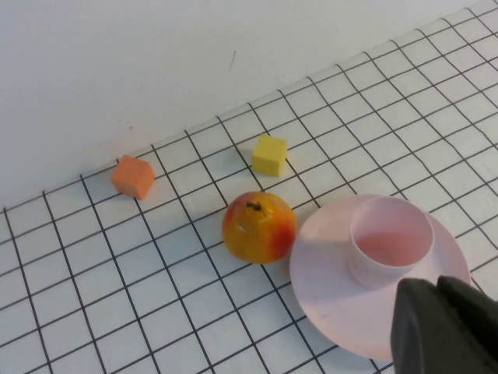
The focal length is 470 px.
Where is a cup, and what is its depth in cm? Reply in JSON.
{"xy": [391, 233], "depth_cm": 49.4}
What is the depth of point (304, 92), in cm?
66.2
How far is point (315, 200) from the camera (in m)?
0.57
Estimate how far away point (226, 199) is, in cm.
57.9
